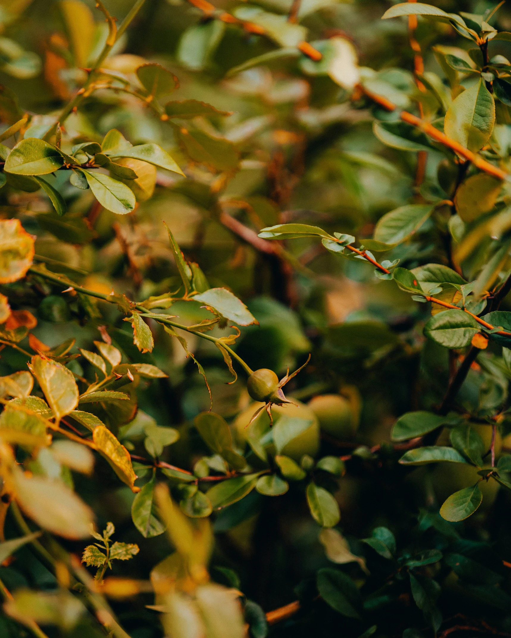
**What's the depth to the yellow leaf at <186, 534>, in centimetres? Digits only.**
17.3

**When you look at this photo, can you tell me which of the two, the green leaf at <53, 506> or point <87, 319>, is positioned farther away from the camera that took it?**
point <87, 319>

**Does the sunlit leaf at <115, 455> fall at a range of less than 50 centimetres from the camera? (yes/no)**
yes

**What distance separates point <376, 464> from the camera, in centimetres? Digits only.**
30.2

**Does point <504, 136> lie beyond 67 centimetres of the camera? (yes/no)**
no

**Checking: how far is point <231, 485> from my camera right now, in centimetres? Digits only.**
27.3

